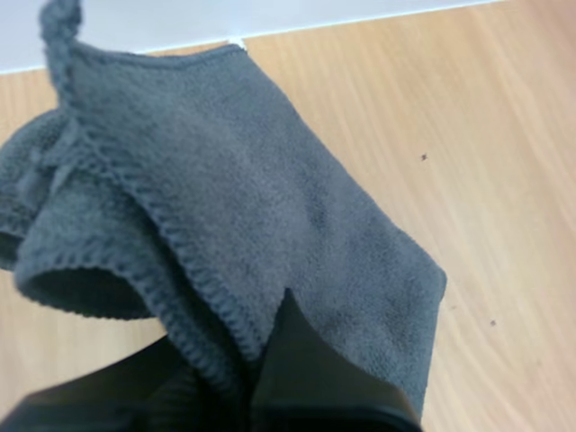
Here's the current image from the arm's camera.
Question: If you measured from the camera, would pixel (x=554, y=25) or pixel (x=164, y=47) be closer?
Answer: pixel (x=164, y=47)

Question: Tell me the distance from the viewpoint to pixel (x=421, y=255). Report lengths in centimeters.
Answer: 21.4

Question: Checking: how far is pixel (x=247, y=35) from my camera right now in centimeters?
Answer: 23.1

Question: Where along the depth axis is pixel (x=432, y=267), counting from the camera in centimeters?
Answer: 21.4

